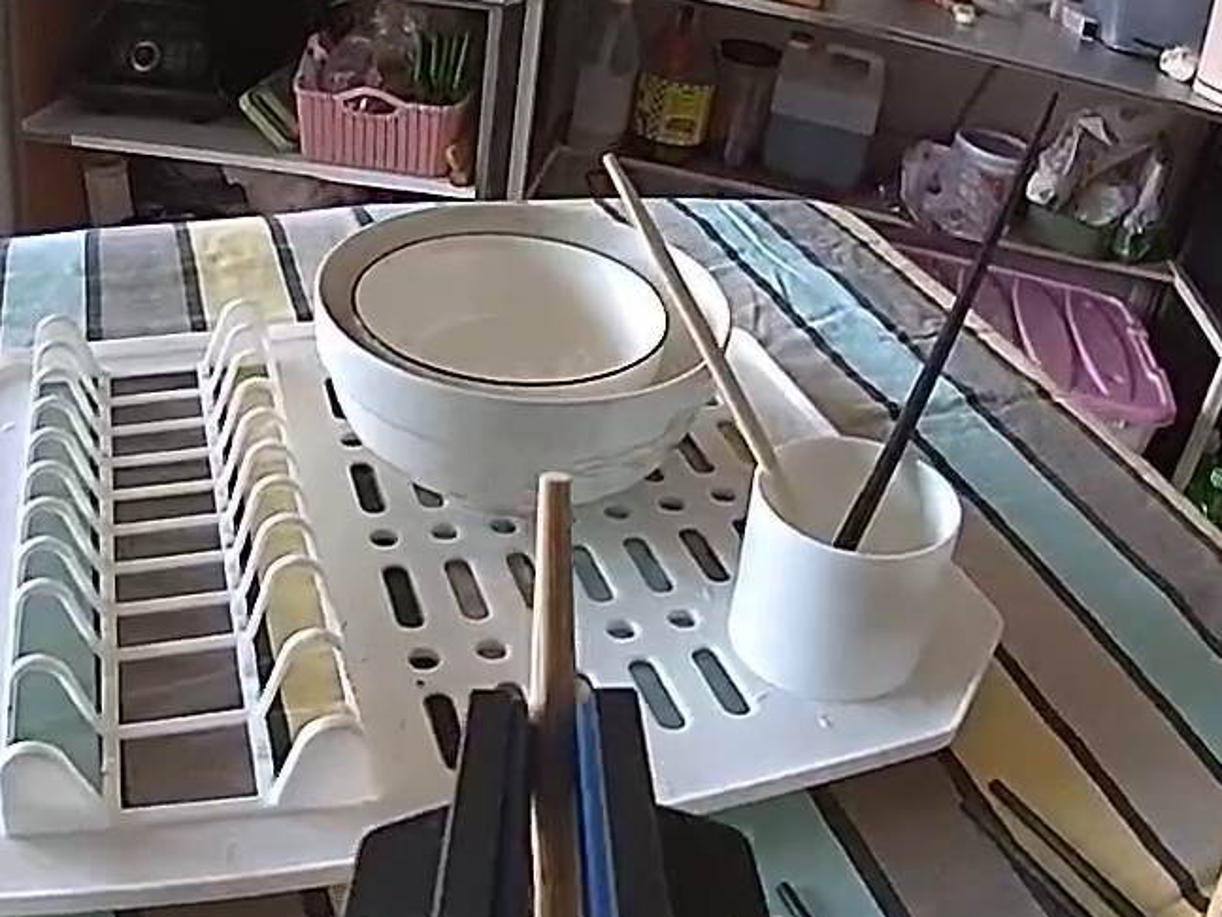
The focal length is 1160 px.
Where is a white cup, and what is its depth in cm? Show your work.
Position in the image: (830, 623)
Opposite edges: (742, 548), (945, 591)
Span in pixels = √((945 − 742)² + (591 − 548)²) = 208 px
Real span ≈ 6.6 cm
Depth = focal length × real span ÷ span in pixels = 1160 × 6.6 ÷ 208 = 36.8 cm
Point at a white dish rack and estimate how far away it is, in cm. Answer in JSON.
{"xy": [149, 640], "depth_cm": 35.9}
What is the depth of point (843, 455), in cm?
38.8
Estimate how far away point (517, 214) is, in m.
0.491
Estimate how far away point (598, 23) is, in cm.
163.1
